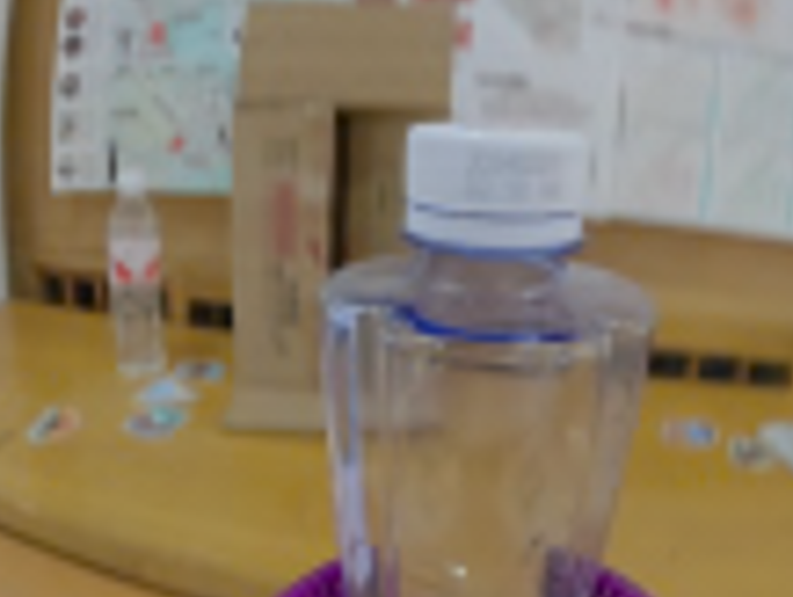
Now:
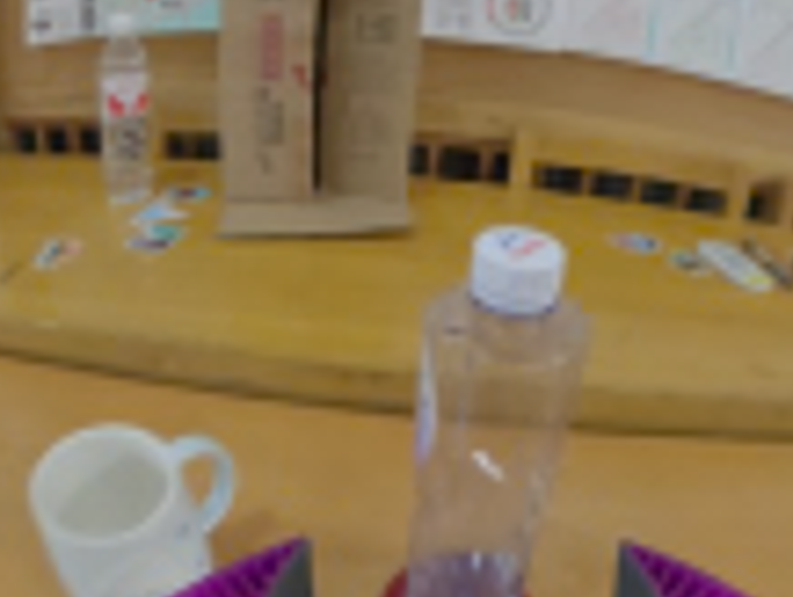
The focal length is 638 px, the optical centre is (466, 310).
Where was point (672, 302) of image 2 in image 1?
[732, 506]
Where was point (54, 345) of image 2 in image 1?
[36, 528]
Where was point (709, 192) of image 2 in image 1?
[772, 365]
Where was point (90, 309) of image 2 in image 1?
[74, 496]
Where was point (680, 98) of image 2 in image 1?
[738, 262]
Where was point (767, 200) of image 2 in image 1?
out of view
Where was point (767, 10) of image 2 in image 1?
out of view
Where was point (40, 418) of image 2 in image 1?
out of view
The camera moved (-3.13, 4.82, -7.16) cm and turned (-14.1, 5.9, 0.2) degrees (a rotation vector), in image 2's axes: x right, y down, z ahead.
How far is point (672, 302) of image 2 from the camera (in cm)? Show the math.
Same point in image 1: (732, 506)
Lens distortion: too large to triangulate
Depth by eye ≈ 62.1 cm
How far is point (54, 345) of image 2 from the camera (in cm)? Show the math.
Same point in image 1: (36, 528)
Lens distortion: too large to triangulate
Depth by eye ≈ 47.2 cm
